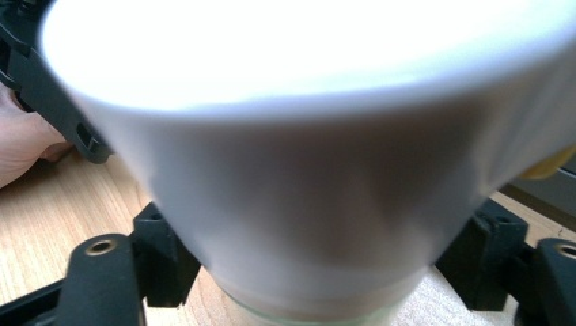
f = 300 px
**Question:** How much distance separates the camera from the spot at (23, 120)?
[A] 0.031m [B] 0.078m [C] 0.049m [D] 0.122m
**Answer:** [D]

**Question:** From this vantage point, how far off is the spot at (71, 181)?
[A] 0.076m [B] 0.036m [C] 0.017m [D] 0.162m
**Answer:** [D]

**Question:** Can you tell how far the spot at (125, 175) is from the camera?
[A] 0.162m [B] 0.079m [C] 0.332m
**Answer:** [A]

